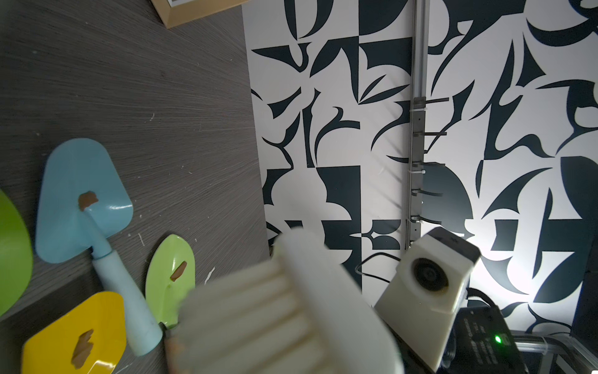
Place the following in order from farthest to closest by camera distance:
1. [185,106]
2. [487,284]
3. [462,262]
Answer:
[487,284], [185,106], [462,262]

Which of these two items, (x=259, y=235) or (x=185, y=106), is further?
(x=259, y=235)

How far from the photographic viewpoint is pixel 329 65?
575 millimetres

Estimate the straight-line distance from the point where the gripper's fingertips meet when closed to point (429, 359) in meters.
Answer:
0.116

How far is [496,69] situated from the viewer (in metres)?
0.529

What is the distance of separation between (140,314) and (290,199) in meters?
0.492

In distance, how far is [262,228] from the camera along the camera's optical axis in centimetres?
61.3

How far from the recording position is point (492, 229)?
61.8 centimetres

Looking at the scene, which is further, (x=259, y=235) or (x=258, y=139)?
(x=258, y=139)

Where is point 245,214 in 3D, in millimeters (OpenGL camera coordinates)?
(-143, -77, -504)

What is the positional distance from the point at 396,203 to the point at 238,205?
0.464 meters

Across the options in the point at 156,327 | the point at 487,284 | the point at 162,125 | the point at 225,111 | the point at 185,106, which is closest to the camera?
the point at 156,327

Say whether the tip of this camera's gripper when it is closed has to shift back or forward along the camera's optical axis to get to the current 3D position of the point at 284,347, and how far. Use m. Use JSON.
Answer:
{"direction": "back", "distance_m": 0.034}

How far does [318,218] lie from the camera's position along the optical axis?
2.232 ft

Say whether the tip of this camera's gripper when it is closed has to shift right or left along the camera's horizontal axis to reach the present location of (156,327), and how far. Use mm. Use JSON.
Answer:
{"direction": "left", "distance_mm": 154}

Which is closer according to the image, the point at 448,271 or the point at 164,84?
the point at 448,271

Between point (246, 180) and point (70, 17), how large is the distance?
36.5 cm

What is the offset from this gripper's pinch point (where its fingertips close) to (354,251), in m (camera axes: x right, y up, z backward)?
(0.167, -0.171, -0.599)

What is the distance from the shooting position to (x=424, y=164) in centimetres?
59.4

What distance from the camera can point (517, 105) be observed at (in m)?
0.541

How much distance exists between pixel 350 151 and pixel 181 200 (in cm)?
46.3

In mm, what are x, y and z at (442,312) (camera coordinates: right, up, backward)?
(84, -76, -128)

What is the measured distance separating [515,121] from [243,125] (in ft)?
2.314

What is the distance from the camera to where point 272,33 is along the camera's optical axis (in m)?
0.571

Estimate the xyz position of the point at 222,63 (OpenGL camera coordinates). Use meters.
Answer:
(-0.163, 0.218, -0.414)

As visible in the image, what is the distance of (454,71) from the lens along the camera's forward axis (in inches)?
21.19

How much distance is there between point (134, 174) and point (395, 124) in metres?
0.590
